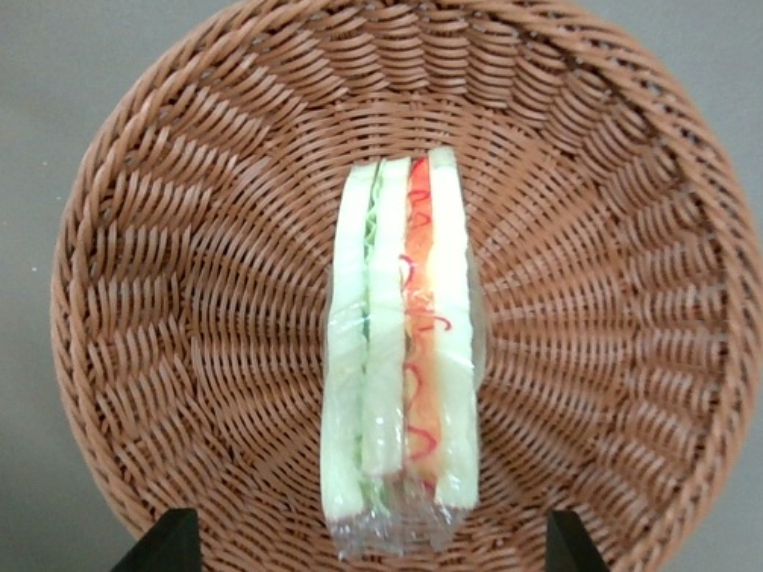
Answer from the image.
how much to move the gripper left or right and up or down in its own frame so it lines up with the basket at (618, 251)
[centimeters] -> Right by 10.5 cm and up by 7.0 cm
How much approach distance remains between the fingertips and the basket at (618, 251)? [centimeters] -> 12.5 cm
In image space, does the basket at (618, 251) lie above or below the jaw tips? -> Above
